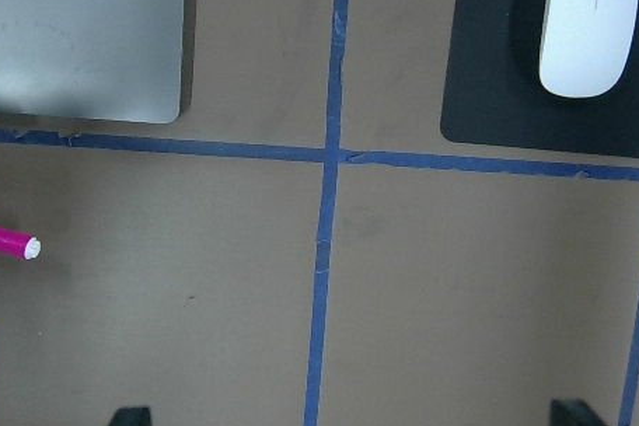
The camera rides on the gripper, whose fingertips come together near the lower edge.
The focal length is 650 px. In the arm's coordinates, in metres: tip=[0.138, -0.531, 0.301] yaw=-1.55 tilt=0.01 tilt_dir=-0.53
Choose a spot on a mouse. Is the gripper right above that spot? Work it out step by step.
Mouse: at (589, 10)
Where the gripper would land: (313, 222)
Error right in the picture ≈ 0.180 m
Error up in the picture ≈ 0.138 m
Picture right, in the arm's axes = (cos(yaw), sin(yaw)) = (cos(-1.55), sin(-1.55)) = (0.021, -1.000)
Picture up, in the arm's axes = (-sin(yaw), cos(yaw)) = (1.000, 0.021)
Move = error right × picture right + error up × picture up = 0.180 × (0.021, -1.000) + 0.138 × (1.000, 0.021) = (0.142, -0.177) m
Goal = tip + move = (0.138, -0.531) + (0.142, -0.177) = (0.280, -0.708) m
Length of the move = √(0.142² + (-0.177)²) = 0.227 m
Lined up (within 0.02 m)? 0.227 ≥ 0.02, so no
